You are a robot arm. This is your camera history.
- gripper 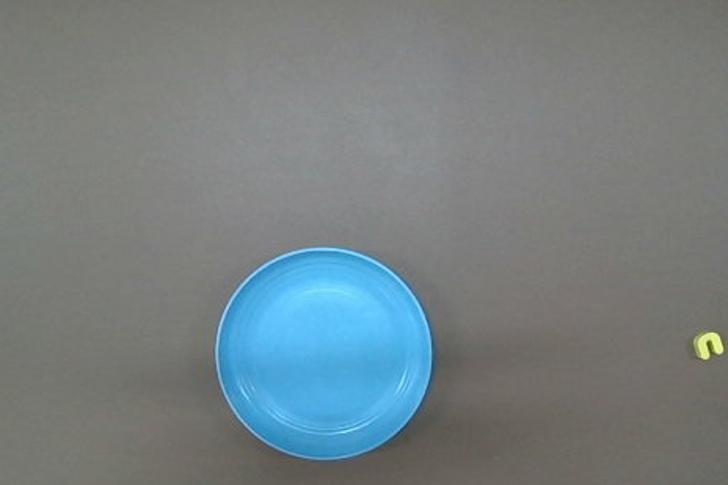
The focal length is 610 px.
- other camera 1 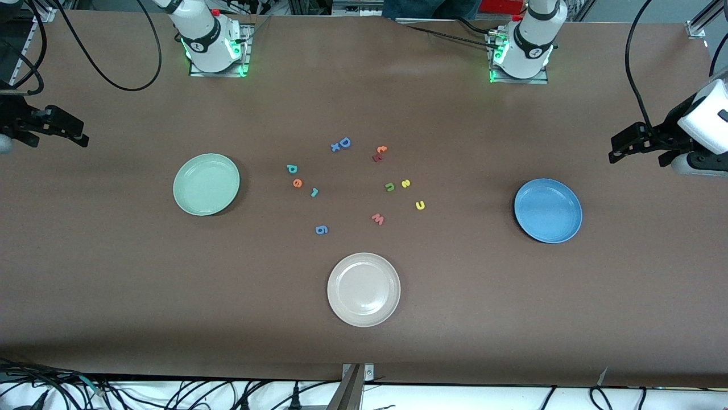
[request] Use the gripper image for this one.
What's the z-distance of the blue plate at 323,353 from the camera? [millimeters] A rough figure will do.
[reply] 577 millimetres.
